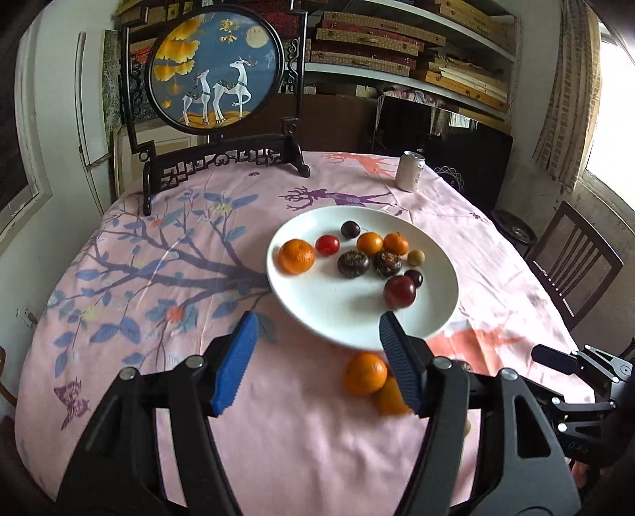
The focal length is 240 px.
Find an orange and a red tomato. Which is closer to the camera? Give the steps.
Orange: pixel (296, 257), depth ≈ 29.3 cm
Red tomato: pixel (327, 244), depth ≈ 33.1 cm
Compare the depths: 29.3 < 33.1
Closer: orange
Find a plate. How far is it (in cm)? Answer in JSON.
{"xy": [340, 309], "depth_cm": 27.9}
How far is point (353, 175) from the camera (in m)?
0.59
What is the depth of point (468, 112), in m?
1.06
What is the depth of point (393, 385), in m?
0.19
